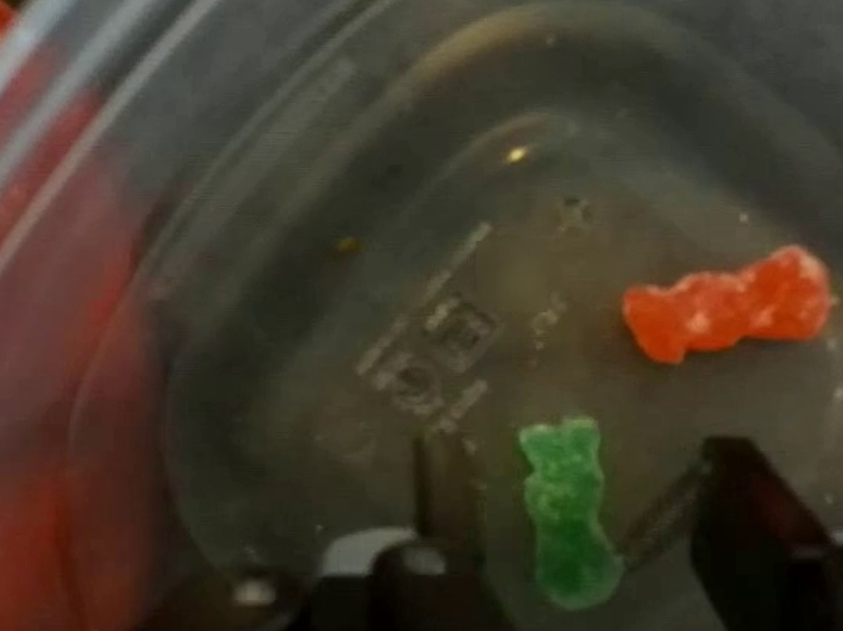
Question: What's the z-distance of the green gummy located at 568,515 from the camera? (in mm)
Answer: roughly 179 millimeters

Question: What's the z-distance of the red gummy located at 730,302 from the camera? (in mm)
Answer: roughly 166 millimeters

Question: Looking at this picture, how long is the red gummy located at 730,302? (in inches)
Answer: roughly 1 inch

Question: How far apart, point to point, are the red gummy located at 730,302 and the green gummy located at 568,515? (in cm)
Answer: roughly 4 centimeters

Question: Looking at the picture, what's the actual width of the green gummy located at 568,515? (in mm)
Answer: roughly 12 millimeters

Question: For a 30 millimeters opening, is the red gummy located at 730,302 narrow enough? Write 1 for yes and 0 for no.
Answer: 1

